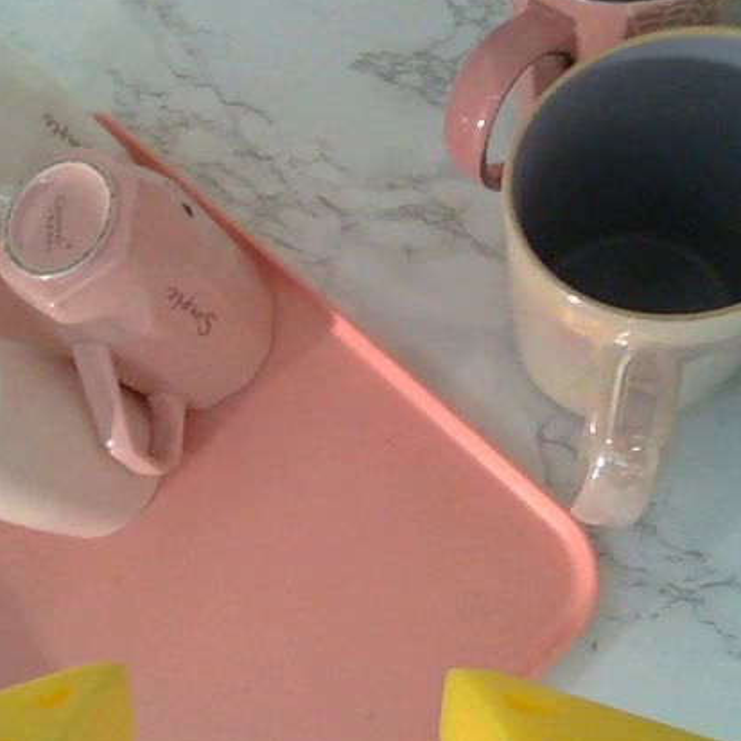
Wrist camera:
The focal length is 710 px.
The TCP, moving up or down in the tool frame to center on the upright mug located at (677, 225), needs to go 3.1 cm up.
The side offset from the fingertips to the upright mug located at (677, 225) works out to 14.7 cm to the right.
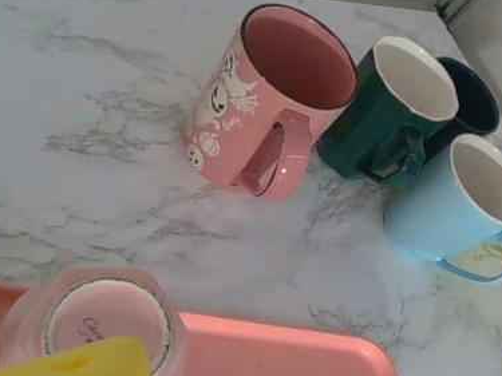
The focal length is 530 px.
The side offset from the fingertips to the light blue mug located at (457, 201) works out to 9.2 cm to the right.
